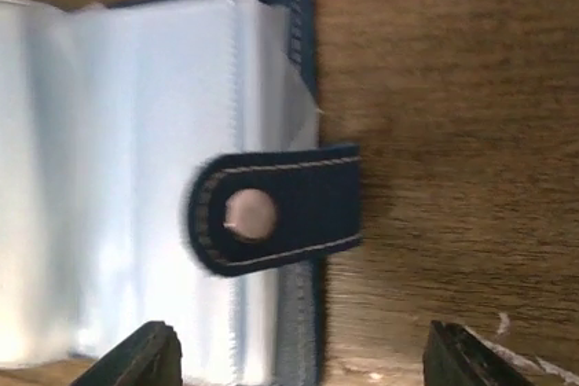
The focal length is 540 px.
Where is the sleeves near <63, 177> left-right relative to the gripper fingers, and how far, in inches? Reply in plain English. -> With respect to the gripper tips, the lateral displacement of the sleeves near <63, 177> is 2.4 inches to the left.
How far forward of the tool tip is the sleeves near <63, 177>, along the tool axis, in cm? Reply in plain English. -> Measured along the approach axis, the fingertips are short of the sleeves near <63, 177> by 5.1 centimetres.
